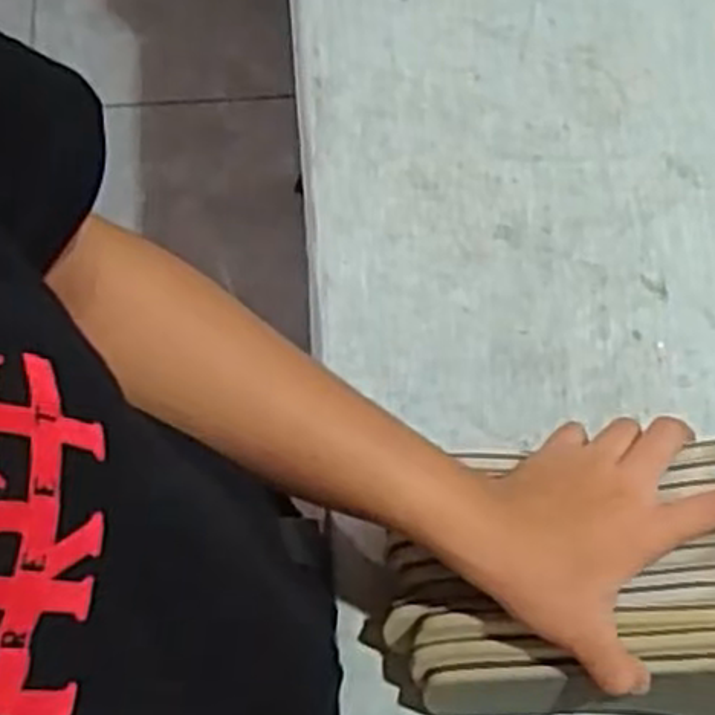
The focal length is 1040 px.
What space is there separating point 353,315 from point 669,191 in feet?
0.67

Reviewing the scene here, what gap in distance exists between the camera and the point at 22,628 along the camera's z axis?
218 mm

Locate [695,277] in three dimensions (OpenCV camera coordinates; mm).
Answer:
(199, -47, 594)

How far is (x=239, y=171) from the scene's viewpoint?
1473 millimetres

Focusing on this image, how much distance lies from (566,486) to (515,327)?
0.14m

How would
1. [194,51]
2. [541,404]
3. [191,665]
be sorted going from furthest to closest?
[194,51]
[541,404]
[191,665]

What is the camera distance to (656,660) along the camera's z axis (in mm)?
479

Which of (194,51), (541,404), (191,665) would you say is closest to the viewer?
(191,665)

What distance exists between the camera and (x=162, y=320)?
1.353 feet

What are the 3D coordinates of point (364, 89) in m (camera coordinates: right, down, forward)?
(0.005, -0.163, 0.624)

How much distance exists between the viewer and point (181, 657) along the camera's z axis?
0.28 m

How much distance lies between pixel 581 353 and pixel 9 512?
1.380 ft

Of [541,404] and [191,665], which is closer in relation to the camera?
[191,665]

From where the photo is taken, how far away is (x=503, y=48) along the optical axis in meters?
0.63

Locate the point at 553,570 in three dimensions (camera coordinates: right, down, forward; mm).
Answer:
(84, 90, 445)

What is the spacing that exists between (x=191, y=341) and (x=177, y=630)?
0.532 ft

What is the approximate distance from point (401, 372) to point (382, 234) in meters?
0.08

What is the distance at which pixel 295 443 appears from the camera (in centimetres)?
42.4

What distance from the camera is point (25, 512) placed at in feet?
0.71

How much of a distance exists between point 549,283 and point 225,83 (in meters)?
0.97

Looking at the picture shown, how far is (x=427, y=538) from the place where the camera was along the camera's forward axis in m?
0.43
